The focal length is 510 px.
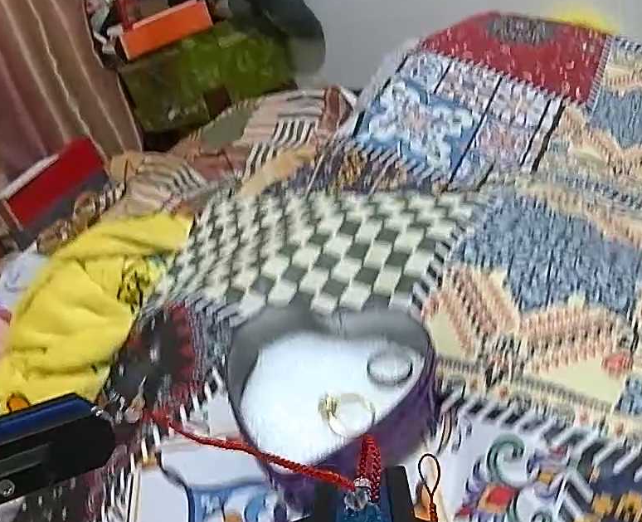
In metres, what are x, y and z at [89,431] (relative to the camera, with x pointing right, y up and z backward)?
(-0.068, -0.047, -0.133)

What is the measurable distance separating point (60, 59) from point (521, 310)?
187.2cm

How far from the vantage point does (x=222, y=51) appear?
1542mm

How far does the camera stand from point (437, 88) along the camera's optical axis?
1.978 ft

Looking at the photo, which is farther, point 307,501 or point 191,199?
point 191,199

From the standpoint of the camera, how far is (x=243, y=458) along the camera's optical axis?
234mm

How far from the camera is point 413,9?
4.720 feet

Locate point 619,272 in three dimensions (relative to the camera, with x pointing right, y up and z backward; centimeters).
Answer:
(16.6, 0.0, -25.3)

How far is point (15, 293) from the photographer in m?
0.779

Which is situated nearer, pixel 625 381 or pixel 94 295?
pixel 625 381

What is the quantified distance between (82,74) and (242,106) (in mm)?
864

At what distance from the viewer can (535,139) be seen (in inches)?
21.55

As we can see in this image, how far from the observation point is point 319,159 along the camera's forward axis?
0.563m

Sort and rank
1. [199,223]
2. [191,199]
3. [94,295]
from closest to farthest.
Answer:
1. [199,223]
2. [94,295]
3. [191,199]

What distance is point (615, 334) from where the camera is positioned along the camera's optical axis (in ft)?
0.727

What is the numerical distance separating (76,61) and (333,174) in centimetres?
154.2

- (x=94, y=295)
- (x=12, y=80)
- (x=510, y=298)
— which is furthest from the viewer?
(x=12, y=80)

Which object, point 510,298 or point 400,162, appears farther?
point 400,162

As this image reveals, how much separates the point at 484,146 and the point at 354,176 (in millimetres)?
157

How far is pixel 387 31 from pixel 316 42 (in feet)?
0.947

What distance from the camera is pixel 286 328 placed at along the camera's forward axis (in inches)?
10.55

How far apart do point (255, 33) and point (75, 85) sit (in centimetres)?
66.7

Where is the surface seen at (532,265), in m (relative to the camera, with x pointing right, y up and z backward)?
(0.115, 0.000, -0.264)
